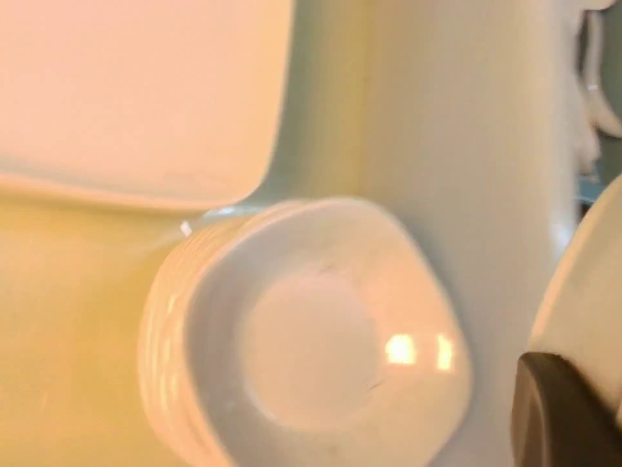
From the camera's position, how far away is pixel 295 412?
223mm

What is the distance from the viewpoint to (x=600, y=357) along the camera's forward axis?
9.9 centimetres

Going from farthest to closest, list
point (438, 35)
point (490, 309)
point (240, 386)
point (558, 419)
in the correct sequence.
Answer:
point (438, 35)
point (490, 309)
point (240, 386)
point (558, 419)

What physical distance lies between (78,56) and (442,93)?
0.610ft

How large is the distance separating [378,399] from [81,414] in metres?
0.136

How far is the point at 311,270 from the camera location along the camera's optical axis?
0.237 metres

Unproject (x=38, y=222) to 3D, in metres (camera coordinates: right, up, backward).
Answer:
(-0.124, 0.005, -0.278)

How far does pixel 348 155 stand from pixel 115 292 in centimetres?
16.0

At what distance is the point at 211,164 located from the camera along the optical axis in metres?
0.262

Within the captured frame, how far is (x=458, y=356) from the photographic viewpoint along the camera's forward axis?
0.814 ft

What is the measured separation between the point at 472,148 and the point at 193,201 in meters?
0.144

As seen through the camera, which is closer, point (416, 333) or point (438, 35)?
point (416, 333)

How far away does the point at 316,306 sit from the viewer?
23.7 cm

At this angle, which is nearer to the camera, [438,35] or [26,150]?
[26,150]

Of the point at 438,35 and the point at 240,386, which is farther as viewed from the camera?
the point at 438,35

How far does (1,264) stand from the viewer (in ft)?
0.886

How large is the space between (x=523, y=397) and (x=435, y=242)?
207 mm

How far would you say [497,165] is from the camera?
11.06 inches

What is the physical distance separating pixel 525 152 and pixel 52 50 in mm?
208

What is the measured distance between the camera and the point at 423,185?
327 mm

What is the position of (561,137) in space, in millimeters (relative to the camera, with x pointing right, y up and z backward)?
(112, 43, -256)

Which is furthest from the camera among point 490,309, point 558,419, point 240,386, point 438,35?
point 438,35

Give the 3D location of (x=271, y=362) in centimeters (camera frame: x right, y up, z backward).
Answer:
(-1.5, -4.9, -22.3)
